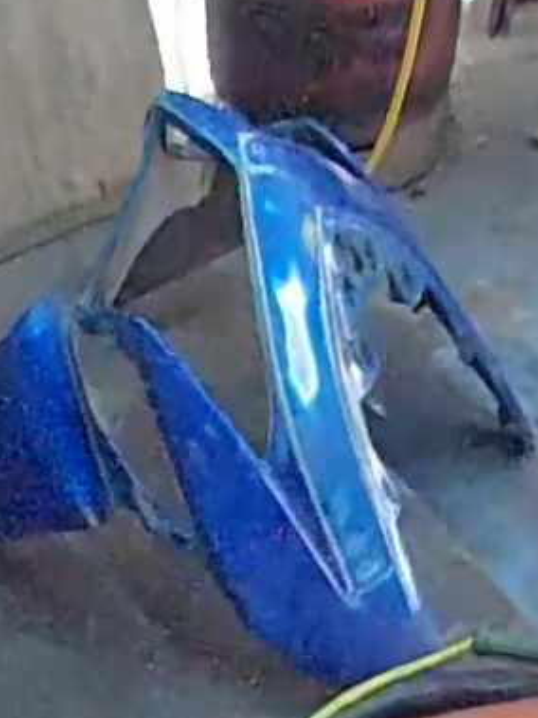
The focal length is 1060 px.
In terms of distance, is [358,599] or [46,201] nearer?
[358,599]

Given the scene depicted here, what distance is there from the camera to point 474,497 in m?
0.999

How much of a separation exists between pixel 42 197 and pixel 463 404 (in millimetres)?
609

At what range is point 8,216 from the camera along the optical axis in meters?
1.317

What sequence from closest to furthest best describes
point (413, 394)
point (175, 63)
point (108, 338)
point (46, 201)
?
point (108, 338) → point (413, 394) → point (46, 201) → point (175, 63)

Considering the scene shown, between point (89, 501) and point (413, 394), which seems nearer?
point (89, 501)

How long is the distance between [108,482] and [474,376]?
358mm

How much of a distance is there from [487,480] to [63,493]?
0.415 m

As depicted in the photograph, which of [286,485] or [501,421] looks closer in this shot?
[286,485]

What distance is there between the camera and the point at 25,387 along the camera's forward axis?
74.1cm

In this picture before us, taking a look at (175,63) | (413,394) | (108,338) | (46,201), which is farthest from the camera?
(175,63)

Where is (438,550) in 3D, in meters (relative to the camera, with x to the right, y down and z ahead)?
(0.159, 0.180, 0.997)

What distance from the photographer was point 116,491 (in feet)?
2.591

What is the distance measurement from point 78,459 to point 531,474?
44.9cm

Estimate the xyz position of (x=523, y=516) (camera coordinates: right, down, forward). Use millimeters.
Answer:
(240, 149, 1011)

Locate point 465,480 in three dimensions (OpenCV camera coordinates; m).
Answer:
(0.181, 0.113, 0.992)

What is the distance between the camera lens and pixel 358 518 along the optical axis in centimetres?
77.8

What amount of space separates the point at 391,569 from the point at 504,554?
0.272m

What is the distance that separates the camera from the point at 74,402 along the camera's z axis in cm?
75.1

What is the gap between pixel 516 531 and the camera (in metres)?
1.011

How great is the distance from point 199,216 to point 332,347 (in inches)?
8.92

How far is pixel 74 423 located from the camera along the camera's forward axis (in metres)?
0.759

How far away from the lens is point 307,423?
763 mm
